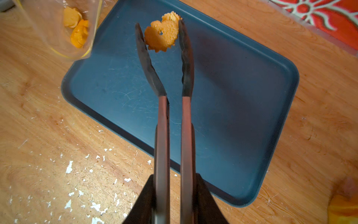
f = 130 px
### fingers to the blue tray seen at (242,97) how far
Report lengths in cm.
20.6

